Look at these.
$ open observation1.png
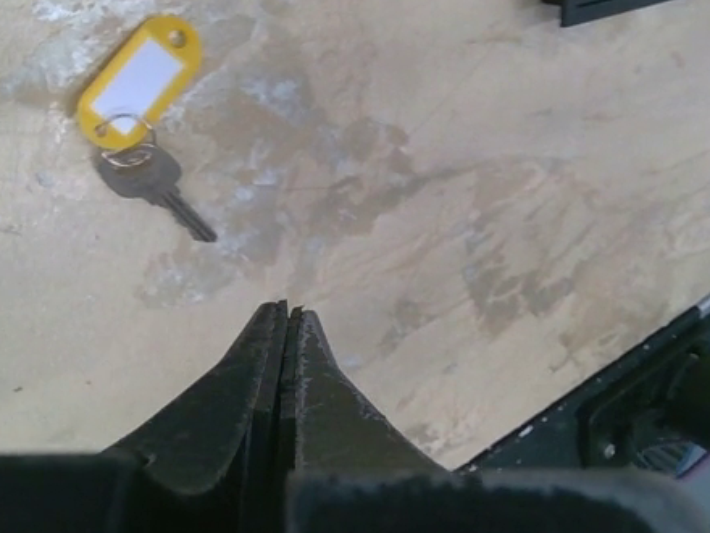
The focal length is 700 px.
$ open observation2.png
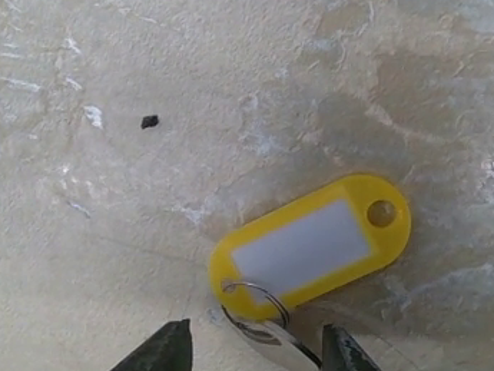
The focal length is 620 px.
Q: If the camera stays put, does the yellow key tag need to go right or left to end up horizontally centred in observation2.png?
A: left
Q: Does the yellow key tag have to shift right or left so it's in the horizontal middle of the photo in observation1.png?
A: right
